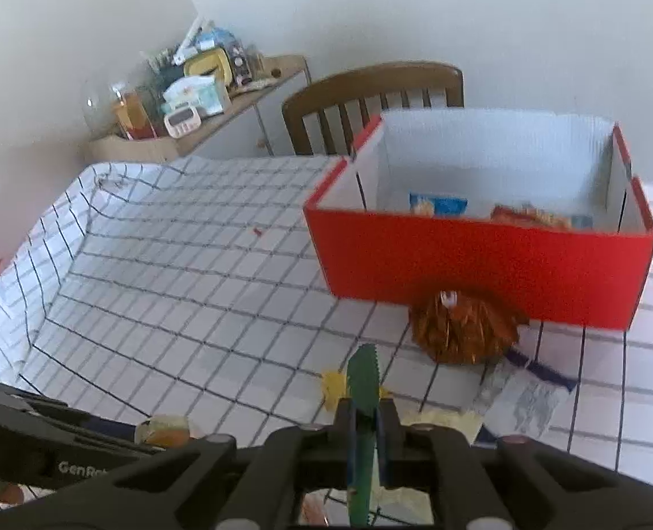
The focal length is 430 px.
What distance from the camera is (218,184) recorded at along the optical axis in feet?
2.34

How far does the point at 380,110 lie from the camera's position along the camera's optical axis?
3.521 ft

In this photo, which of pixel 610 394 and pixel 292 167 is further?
pixel 292 167

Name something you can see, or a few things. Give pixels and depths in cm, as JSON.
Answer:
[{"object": "red box", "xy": [484, 268], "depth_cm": 31.6}, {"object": "white-blue packet", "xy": [524, 396], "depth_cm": 26.7}]

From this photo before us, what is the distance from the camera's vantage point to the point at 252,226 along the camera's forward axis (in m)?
0.57

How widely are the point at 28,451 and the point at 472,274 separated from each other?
0.31 metres

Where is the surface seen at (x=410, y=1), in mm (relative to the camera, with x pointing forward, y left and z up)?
(992, -210, 730)

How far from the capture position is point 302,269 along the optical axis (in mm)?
473

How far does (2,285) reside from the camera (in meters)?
0.64

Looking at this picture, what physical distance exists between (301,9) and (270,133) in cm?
42.4

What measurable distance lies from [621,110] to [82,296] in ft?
4.33

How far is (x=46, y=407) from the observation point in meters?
0.19

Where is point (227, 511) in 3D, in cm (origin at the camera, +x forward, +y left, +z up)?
(5.8, 1.7, -3.8)

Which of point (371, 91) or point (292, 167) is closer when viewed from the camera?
point (292, 167)

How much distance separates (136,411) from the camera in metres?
0.37

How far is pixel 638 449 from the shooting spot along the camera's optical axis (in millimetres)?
221

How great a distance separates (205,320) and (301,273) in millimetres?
117
